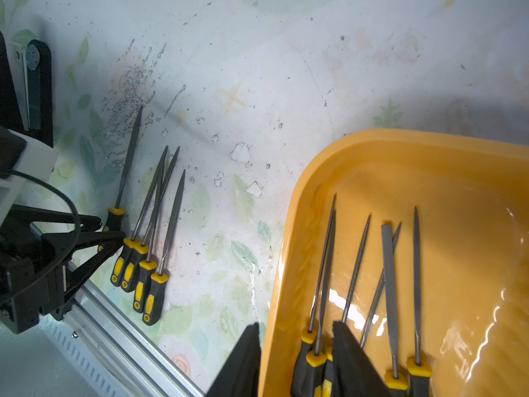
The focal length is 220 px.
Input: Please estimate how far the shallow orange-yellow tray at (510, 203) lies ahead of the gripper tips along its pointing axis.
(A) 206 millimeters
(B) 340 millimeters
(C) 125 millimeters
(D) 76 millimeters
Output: (D)
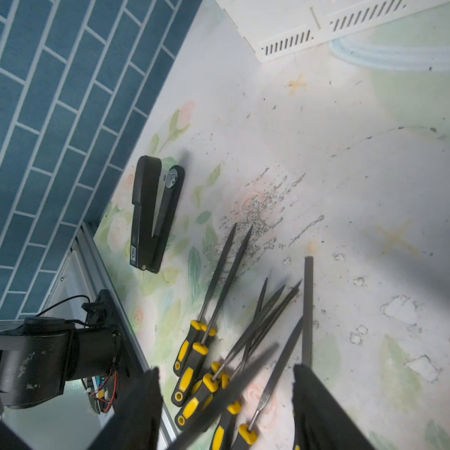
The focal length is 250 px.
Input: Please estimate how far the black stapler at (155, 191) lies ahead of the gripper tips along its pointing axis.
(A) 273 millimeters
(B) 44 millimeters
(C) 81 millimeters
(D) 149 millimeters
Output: (A)
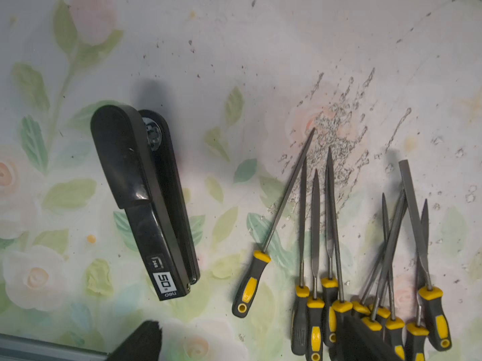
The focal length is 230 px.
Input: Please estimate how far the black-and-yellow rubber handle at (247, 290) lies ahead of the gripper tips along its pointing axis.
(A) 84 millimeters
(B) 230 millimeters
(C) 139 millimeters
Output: (A)
